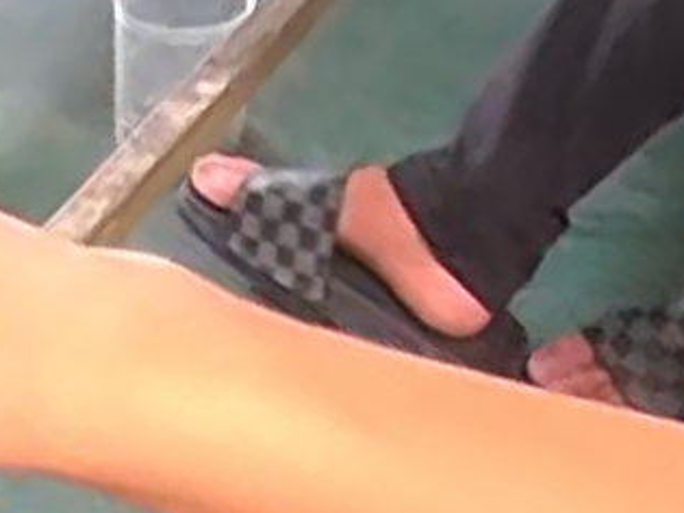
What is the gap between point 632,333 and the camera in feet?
3.197

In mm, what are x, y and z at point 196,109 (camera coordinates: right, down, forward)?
(-91, -91, 954)

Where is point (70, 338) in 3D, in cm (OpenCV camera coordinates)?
(-4.8, 1.4, 27.3)

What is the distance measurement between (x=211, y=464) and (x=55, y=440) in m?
0.028

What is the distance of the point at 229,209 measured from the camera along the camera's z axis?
1046mm

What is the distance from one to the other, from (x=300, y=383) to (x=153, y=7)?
88.1 centimetres

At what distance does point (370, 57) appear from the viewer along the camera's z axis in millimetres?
1265

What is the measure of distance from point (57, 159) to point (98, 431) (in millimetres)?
908

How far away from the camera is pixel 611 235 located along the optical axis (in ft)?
3.700

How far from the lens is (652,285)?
3.678ft

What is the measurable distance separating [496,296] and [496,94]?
166mm

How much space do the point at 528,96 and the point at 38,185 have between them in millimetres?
393

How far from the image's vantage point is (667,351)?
3.175 feet

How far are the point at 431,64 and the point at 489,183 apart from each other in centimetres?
32.8

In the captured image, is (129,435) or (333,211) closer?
(129,435)

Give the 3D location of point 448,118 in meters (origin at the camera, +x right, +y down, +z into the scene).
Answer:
(0.087, -0.113, 1.261)

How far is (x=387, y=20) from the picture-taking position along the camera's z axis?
1294 mm

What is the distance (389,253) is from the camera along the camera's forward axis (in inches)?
39.82

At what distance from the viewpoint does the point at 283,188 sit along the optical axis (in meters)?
1.019
